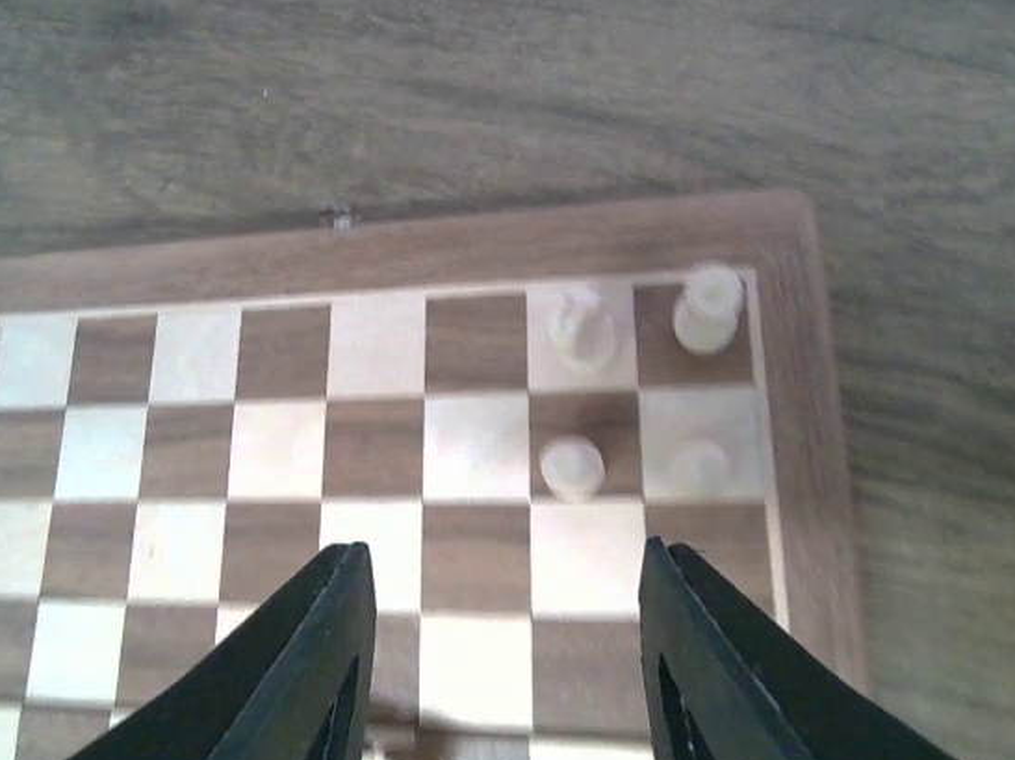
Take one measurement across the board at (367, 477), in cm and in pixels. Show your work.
Actual size ≈ 14.2 cm
Edges: (345, 232), (389, 721)
Size in pixels = √((389 - 345)² + (721 - 232)²) = 491 px
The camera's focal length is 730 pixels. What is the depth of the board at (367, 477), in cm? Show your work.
Distance = focal length × actual size / size in pixels = 730 × 14.2 / 491 = 21.1 cm
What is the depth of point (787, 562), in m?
0.18
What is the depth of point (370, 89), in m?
0.27
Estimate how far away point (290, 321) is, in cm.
22.7
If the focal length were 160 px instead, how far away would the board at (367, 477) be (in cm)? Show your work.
Distance = focal length × actual size / size in pixels = 160 × 14.2 / 491 = 4.6 cm
